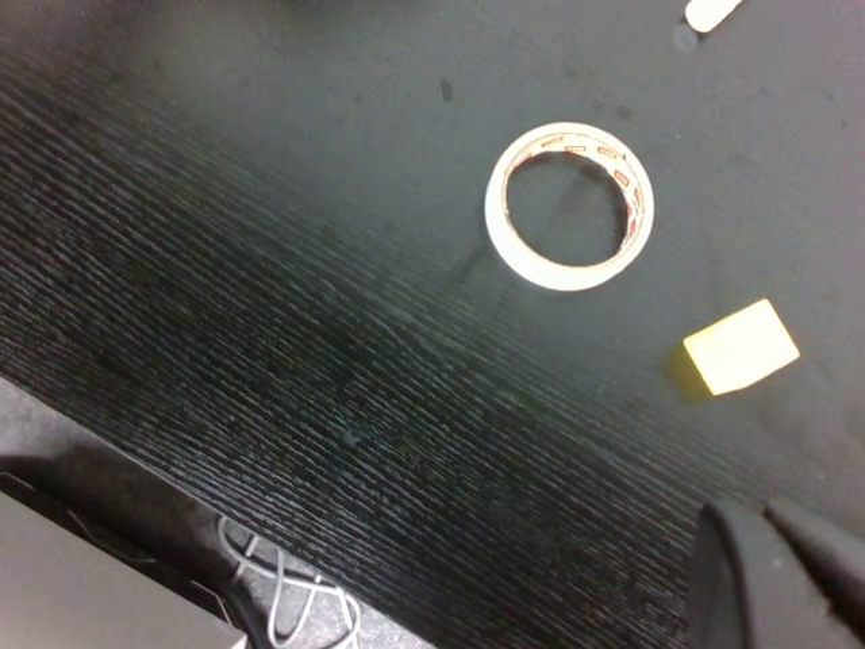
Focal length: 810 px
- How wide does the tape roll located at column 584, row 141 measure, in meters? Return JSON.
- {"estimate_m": 0.093}
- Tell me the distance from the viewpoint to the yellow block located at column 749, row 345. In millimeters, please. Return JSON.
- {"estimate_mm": 439}
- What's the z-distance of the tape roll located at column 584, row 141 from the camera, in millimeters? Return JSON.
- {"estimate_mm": 473}
